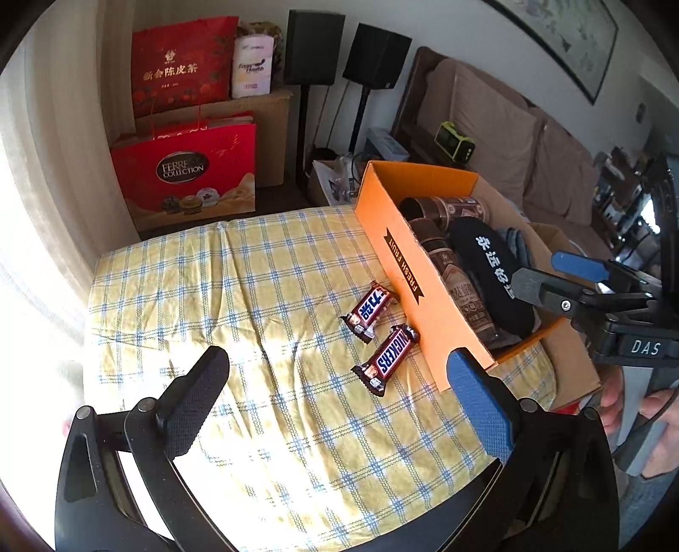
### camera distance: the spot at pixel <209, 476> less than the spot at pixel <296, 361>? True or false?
True

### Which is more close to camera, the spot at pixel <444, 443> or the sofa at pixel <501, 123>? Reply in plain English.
The spot at pixel <444, 443> is closer to the camera.

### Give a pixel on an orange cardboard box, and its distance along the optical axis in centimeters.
<407, 271>, 28.0 cm

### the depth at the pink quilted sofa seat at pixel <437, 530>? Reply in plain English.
I can't answer that: there isn't a pink quilted sofa seat in the photo.

